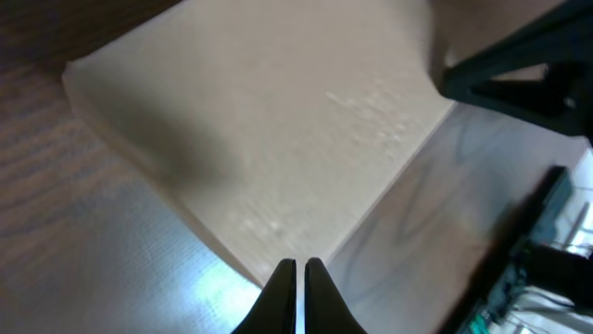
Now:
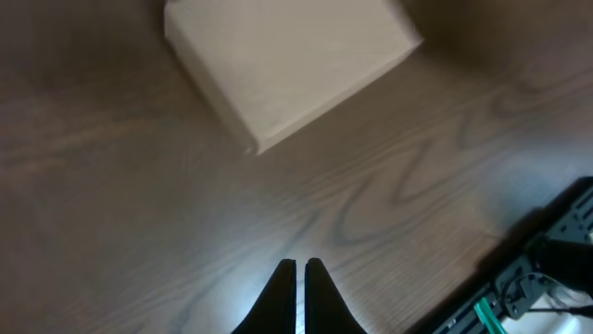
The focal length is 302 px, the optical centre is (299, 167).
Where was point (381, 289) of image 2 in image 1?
out of view
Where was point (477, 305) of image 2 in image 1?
[472, 324]
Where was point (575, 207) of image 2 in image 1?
[547, 201]
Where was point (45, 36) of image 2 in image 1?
out of view
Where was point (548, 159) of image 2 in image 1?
[524, 154]
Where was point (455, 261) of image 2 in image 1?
[451, 281]
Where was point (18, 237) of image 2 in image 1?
out of view
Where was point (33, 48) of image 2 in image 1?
out of view
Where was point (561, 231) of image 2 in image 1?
[536, 230]
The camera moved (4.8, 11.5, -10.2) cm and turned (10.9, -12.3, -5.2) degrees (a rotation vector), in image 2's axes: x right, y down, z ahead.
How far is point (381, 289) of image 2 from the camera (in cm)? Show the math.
In image 1: out of view, so can't triangulate
Estimated depth ≈ 38.1 cm
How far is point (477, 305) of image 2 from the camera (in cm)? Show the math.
In image 1: (472, 324)
Lens distortion: small
Corrected for the turn = (472, 324) rotated by (-10.9, 12.3, 5.2) degrees = (586, 471)
Disparity in y = 471 - 305 = 166 px
Pixels from centre = 471 - 167 = 304 px
Depth = (focal length * move down - pixels from centre * move ahead) / disparity = (302 * 11.5 - 304 * (-10.2)) / 166 = (3473 - (-3100.8)) / 166 = 6573.8 / 166 = 39.6 cm
